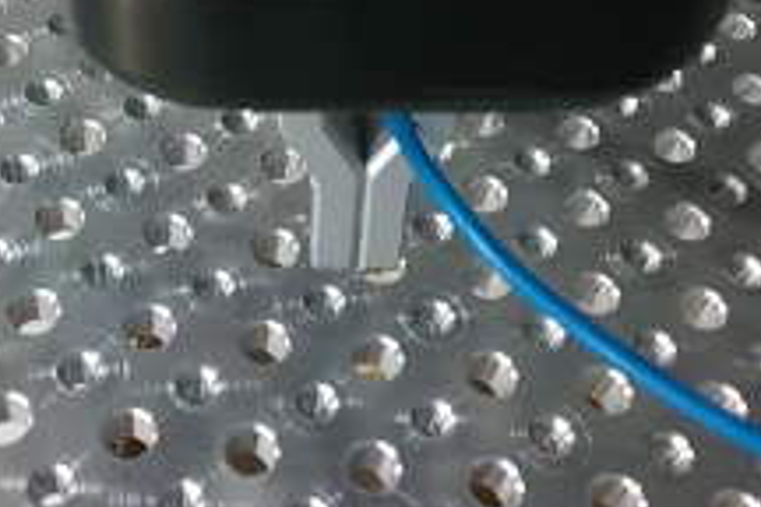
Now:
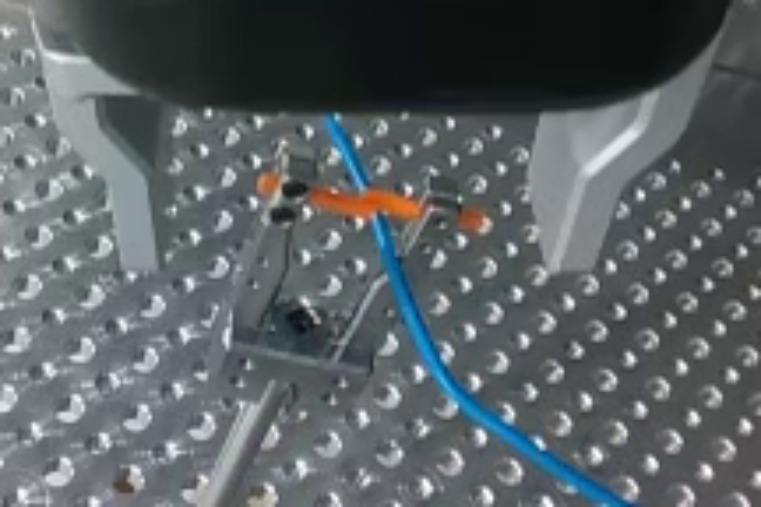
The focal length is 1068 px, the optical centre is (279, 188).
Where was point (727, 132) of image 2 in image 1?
out of view
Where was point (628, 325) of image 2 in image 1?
out of view
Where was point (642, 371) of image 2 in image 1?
out of view
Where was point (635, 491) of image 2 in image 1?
out of view
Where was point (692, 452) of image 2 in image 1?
out of view
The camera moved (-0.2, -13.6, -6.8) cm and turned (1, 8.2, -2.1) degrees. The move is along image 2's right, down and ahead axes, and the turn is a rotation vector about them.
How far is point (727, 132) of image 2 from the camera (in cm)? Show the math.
Match in image 1: out of view, so can't triangulate
Depth ≈ 47.4 cm
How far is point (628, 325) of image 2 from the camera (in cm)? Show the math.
Match in image 1: out of view, so can't triangulate
Depth ≈ 39.2 cm
